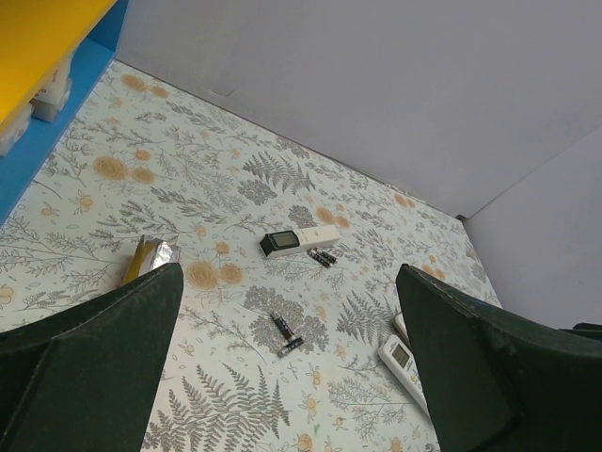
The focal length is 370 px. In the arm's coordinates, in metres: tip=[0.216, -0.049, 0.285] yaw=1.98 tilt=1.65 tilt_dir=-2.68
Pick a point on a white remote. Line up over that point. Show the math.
White remote: pixel (393, 352)
Where the gripper would land: (115, 438)
Error right in the image ≈ 0.330 m
Error up in the image ≈ 0.158 m
Image right, in the arm's axes = (cos(yaw), sin(yaw)) = (cos(1.98), sin(1.98)) = (-0.398, 0.917)
Image up, in the arm's axes = (-sin(yaw), cos(yaw)) = (-0.917, -0.398)
Move = error right · image right + error up · image up = 0.330 · (-0.398, 0.917) + 0.158 · (-0.917, -0.398) = (-0.276, 0.240) m
Target = tip + move = (0.216, -0.049) + (-0.276, 0.240) = (-0.060, 0.191) m
Length of the move = √((-0.276)² + 0.240²) = 0.366 m
Lined up already (within 0.02 m)? 0.366 ≥ 0.02, so no
